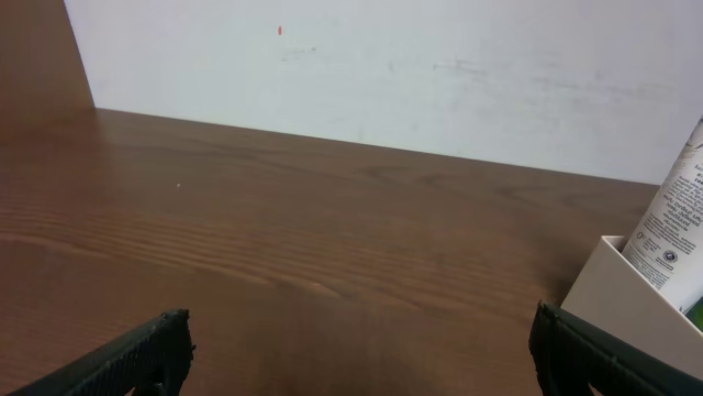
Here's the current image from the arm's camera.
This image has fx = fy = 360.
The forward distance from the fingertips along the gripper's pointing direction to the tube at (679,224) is 127 millimeters.
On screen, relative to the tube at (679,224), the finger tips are lower.
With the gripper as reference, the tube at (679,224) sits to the right.
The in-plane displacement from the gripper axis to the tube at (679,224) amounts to 211 millimeters right and 43 millimeters down.
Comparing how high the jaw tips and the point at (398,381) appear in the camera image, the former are higher.
